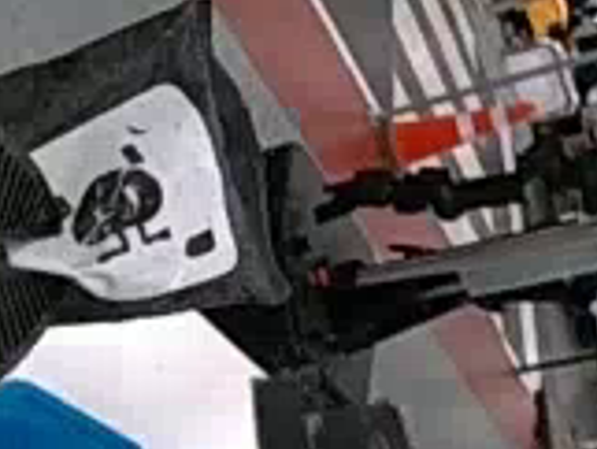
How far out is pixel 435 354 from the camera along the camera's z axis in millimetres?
4142

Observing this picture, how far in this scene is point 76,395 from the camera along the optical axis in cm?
52.5

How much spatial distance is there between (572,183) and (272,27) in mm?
1623

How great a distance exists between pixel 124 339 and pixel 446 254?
4.821ft

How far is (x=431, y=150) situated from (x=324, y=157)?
3.389 ft

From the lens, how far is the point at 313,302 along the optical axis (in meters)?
1.94

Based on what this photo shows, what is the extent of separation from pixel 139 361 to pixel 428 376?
3469 millimetres

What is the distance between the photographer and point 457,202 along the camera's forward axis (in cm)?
183.4

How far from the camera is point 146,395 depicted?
0.59m

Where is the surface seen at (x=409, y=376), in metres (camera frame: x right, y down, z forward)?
(0.515, 0.704, 3.678)

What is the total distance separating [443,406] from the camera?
4.00 meters

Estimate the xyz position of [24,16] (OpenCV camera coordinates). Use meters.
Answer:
(-0.590, -0.448, 1.756)

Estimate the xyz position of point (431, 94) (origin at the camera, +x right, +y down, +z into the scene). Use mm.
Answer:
(882, -854, 5308)

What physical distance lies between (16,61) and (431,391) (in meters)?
2.78

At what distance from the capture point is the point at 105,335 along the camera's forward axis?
22.22 inches

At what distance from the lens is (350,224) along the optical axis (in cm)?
224.7

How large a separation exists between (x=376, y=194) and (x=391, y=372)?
5.511ft

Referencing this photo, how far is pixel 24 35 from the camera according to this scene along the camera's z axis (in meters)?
1.74
